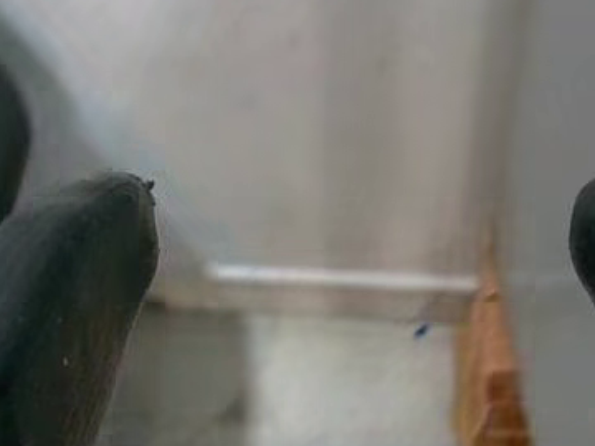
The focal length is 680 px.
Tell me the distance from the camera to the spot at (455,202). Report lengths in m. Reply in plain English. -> Seen from the camera, the spot at (455,202) lies at a depth of 0.815m.
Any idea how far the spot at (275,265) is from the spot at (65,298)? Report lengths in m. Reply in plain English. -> Straight-line distance, the spot at (275,265) to the spot at (65,298): 0.860m.
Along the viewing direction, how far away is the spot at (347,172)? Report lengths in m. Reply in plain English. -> The camera is separated from the spot at (347,172) by 0.803m.
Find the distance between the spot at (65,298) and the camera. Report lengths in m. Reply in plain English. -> The spot at (65,298) is at a depth of 0.070m.
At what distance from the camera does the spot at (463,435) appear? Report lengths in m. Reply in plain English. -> The camera sees the spot at (463,435) at a depth of 0.832m.
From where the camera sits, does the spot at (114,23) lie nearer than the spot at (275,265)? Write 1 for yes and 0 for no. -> 1
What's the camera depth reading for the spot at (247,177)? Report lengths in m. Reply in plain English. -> Looking through the camera, the spot at (247,177) is about 0.824m away.
